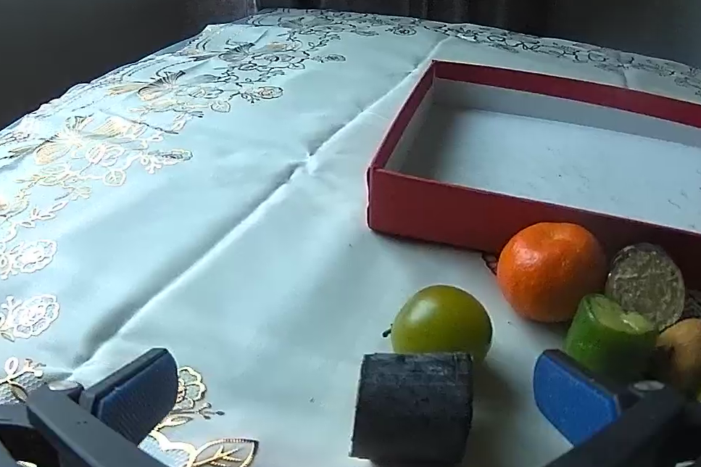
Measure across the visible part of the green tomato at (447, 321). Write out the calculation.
Physical size ≈ 3.3 cm
Edges: (397, 316), (492, 327)
Apparent size = sqrt((492 - 397)^2 + (327 - 316)^2) = 96 px
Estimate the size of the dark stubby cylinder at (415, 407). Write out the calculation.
Physical size ≈ 3.2 cm
Edges: (356, 407), (471, 408)
Apparent size = sqrt((471 - 356)^2 + (408 - 407)^2) = 115 px
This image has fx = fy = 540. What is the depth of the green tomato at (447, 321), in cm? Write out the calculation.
Depth = focal length * physical size / apparent size = 540 * 3.3 / 96 = 18.6 cm
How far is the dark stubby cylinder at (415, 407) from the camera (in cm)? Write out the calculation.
Depth = focal length * physical size / apparent size = 540 * 3.2 / 115 = 15.0 cm
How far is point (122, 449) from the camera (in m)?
0.075
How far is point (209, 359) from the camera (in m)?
0.195
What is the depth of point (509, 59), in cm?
52.9
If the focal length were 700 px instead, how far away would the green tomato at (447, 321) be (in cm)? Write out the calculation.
Depth = focal length * physical size / apparent size = 700 * 3.3 / 96 = 24.1 cm
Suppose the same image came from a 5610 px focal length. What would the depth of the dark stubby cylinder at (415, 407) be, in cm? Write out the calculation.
Depth = focal length * physical size / apparent size = 5610 * 3.2 / 115 = 156.1 cm
